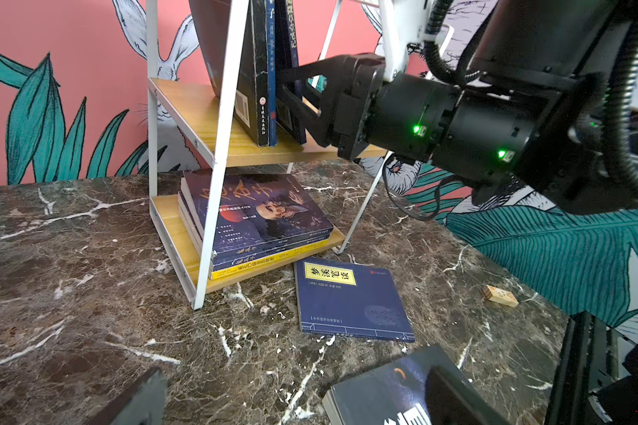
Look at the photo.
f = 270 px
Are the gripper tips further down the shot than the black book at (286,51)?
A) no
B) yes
B) yes
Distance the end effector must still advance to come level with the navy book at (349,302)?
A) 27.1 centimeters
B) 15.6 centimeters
A) 27.1 centimeters
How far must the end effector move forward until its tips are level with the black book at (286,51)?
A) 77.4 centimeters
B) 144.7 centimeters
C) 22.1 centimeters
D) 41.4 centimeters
C) 22.1 centimeters
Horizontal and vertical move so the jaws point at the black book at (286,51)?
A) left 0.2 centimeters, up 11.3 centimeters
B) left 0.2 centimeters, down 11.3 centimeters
A) left 0.2 centimeters, up 11.3 centimeters
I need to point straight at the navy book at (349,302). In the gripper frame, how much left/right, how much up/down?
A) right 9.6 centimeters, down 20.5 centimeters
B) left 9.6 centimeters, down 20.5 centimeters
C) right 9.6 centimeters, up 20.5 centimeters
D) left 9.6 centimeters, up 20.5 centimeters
A) right 9.6 centimeters, down 20.5 centimeters
